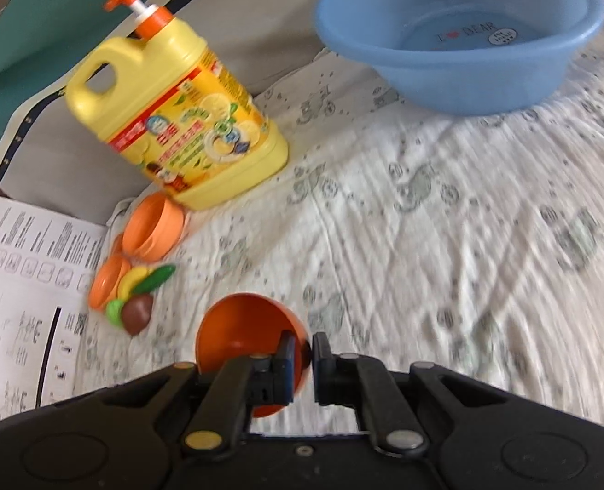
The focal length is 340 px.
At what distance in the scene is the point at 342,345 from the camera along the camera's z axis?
0.232 metres

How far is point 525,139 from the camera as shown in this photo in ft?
0.723

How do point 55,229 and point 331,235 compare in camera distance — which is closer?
point 331,235

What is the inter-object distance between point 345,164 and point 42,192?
0.645 m

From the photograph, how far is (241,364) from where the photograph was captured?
92mm

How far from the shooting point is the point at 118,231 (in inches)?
20.45

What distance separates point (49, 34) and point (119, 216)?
347 millimetres

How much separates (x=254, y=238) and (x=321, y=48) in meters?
0.256

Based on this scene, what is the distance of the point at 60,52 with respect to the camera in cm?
37.2

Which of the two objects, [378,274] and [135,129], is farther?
[135,129]

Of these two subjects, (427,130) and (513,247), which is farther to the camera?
(427,130)

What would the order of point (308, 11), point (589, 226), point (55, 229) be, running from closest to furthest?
point (589, 226)
point (308, 11)
point (55, 229)

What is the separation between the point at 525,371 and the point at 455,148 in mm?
180

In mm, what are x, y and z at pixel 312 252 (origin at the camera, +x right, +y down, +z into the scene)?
(9, 6, 284)

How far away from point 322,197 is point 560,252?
20.3cm

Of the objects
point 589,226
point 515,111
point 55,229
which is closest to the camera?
point 589,226

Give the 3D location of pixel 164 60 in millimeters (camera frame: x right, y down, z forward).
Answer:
(-117, -160, 246)

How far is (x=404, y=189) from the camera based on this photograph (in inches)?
10.45

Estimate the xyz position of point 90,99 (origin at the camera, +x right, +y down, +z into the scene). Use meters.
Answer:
(-0.222, -0.156, 0.288)

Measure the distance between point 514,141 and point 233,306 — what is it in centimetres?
24.1

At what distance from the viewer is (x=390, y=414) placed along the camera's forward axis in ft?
0.206

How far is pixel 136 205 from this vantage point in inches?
20.54

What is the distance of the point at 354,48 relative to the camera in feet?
0.733
